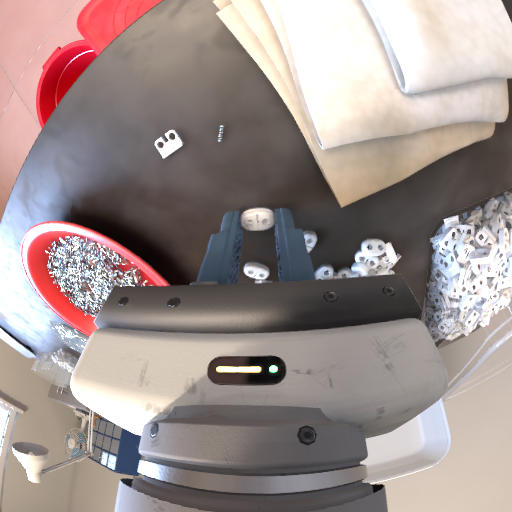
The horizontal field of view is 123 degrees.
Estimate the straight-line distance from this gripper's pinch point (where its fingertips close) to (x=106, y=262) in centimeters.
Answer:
16.3

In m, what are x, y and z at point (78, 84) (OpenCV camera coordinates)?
(-0.123, -0.119, 0.101)

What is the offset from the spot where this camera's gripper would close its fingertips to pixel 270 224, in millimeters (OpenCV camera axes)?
(8, 2, -5)

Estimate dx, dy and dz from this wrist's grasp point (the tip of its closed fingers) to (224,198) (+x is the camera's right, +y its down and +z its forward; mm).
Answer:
(-24, -19, 6)

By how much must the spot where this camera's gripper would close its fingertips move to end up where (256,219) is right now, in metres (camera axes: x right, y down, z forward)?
(-0.001, -0.001, -0.008)

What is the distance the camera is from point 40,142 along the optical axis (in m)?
0.123

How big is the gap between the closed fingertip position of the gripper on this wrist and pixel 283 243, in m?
0.047

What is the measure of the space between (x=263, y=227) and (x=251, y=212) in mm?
14

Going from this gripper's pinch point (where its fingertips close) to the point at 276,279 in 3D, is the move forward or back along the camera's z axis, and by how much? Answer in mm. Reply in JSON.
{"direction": "forward", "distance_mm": 63}

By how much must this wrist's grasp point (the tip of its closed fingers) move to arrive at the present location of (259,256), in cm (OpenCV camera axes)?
(0.1, 2.4, 4.4)

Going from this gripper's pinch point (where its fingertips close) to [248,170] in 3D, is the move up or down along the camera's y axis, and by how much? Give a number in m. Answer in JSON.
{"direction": "up", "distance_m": 0.035}

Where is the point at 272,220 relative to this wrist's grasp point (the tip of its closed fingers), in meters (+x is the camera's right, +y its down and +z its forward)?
(0.009, 0.000, -0.008)

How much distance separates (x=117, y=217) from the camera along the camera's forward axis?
0.583 ft

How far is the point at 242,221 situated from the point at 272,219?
2.0 cm

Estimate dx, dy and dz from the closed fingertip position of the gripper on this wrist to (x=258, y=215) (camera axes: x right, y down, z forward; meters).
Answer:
(0.000, -0.003, -0.010)

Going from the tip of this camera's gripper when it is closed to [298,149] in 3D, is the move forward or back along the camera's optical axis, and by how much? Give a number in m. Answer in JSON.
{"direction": "back", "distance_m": 0.019}

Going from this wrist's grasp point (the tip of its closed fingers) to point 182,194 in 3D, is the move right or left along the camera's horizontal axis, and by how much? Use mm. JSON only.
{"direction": "left", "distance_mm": 56}

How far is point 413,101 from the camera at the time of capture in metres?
0.094

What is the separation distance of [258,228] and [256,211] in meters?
0.013

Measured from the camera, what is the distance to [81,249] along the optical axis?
188 millimetres
